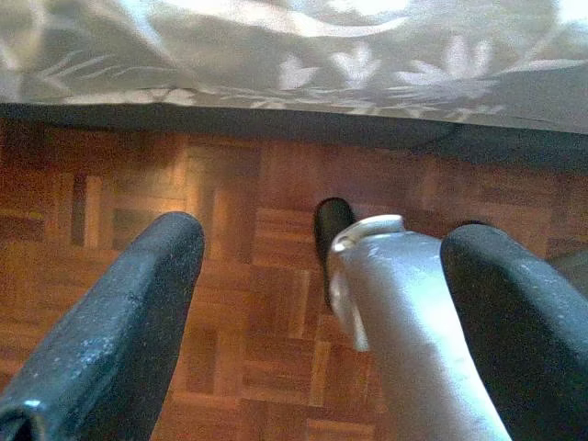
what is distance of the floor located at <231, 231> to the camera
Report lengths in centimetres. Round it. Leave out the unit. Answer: 65
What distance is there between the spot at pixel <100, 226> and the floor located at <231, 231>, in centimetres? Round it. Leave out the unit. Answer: 23
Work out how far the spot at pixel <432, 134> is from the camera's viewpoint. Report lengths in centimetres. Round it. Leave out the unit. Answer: 40
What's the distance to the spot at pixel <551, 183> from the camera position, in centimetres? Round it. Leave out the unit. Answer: 63
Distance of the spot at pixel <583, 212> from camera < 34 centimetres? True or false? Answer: false
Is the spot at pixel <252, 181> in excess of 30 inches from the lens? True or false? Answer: false
